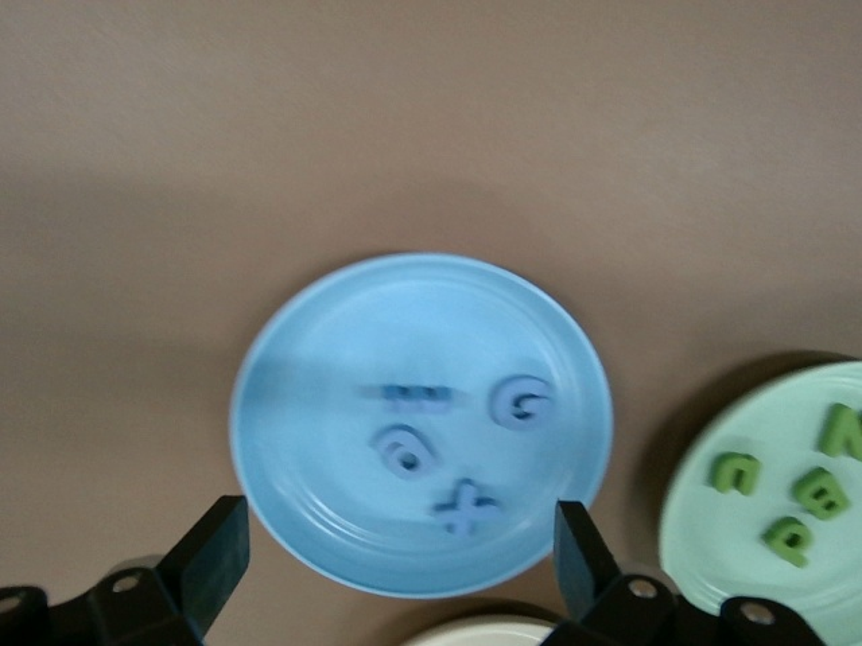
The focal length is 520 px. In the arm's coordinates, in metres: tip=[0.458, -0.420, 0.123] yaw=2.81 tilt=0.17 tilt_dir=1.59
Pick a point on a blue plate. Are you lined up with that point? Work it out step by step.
Blue plate: pixel (420, 407)
Going straight down, the gripper lands at: (402, 387)
Gap right in the picture ~ 0.009 m
Gap up in the picture ~ -0.012 m
Picture right, in the arm's axes = (cos(yaw), sin(yaw)) = (cos(2.81), sin(2.81)) = (-0.946, 0.326)
Picture up, in the arm's axes = (-sin(yaw), cos(yaw)) = (-0.326, -0.946)
Move = gap right * picture right + gap up * picture up = 0.009 * (-0.946, 0.326) + (-0.012) * (-0.326, -0.946) = (-0.005, 0.014) m
Goal = tip + move = (0.458, -0.420) + (-0.005, 0.014) = (0.453, -0.406) m
Distance to move = sqrt((-0.005)**2 + 0.014**2) = 0.015 m
Lined up (within 0.02 m)? 0.015 < 0.02, so yes
